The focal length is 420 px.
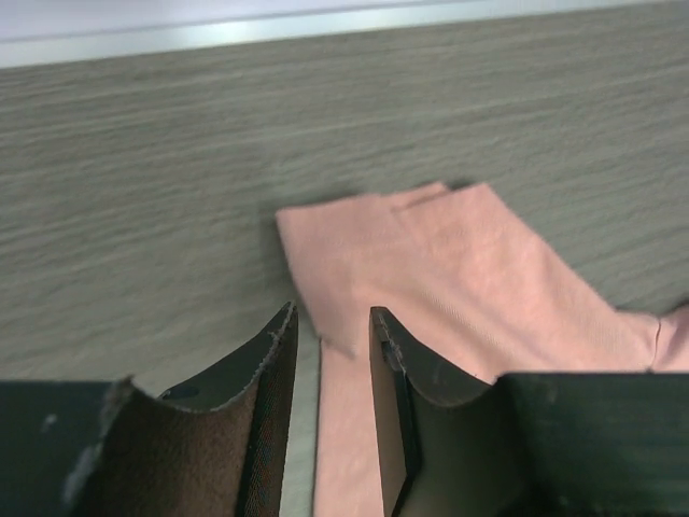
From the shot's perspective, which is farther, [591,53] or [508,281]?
[591,53]

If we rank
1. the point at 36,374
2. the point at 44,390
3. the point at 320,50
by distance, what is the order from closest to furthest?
the point at 44,390 → the point at 36,374 → the point at 320,50

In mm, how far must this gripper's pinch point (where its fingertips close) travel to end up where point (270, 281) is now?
47

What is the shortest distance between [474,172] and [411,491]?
172 mm

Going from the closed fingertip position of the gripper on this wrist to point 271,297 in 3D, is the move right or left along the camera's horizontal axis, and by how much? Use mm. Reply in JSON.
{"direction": "left", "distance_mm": 29}

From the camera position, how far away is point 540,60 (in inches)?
8.69

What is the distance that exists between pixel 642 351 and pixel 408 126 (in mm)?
174

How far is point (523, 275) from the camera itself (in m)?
0.21

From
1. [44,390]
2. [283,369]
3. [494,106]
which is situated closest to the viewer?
[44,390]

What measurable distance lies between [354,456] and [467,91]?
184 millimetres

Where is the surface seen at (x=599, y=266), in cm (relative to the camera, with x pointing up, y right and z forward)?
(-0.3, 13.9, 23.0)

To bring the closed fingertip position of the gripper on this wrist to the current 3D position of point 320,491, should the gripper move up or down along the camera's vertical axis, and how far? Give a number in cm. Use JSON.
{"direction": "down", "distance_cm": 8.6}

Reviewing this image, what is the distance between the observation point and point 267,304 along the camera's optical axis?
18.5 centimetres

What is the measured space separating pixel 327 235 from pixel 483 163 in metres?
0.09

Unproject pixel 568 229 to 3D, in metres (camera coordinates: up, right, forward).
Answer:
(0.017, 0.120, 0.225)

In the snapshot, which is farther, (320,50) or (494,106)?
(494,106)

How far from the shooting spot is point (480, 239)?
0.20 m

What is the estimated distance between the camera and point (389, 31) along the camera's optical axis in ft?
0.65

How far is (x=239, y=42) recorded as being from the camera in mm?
181

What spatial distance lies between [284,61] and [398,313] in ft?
0.40

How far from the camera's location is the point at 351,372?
0.19 m

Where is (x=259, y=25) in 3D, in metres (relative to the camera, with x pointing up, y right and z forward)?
(0.103, -0.037, 0.183)

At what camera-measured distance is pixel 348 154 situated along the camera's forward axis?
194 millimetres

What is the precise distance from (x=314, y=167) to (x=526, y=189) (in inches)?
4.40

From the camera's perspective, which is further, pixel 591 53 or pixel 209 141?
pixel 591 53

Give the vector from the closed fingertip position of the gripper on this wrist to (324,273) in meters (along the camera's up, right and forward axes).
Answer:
(0.013, -0.005, 0.028)

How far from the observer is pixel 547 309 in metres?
0.21
